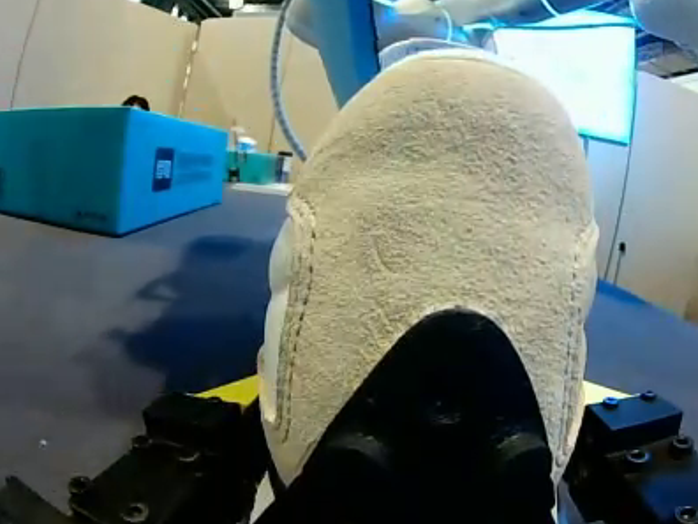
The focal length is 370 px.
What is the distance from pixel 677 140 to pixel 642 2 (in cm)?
235.1

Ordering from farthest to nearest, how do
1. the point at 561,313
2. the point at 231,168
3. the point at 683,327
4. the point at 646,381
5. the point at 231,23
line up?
the point at 231,23, the point at 231,168, the point at 683,327, the point at 646,381, the point at 561,313

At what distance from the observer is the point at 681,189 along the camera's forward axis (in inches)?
68.44

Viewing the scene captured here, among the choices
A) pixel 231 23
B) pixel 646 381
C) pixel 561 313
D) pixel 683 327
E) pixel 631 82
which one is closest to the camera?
pixel 561 313

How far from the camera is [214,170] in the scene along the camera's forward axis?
642 mm

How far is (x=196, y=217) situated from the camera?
1.738ft

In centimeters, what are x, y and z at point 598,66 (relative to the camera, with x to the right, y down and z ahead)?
(109.1, -88.1, 122.5)

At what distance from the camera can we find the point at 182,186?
1.690ft

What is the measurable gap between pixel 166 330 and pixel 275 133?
2.40 metres

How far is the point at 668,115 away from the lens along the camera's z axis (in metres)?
1.65

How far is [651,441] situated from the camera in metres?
0.05

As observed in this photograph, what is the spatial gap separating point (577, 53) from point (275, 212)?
1543 mm

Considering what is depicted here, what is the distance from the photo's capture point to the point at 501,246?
0.06m

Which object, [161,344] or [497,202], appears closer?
[497,202]

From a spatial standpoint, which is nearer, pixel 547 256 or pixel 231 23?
pixel 547 256

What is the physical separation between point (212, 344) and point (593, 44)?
1858mm

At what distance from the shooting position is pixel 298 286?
7.0cm

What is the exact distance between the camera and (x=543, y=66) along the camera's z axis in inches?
53.88

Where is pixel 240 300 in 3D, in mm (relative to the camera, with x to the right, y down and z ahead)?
(-80, 29, 265)

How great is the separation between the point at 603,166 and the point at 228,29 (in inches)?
111.45

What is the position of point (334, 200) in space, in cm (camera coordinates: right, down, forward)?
(-0.3, -1.2, 7.0)

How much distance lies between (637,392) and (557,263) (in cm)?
18.8

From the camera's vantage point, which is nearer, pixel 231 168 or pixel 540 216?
pixel 540 216
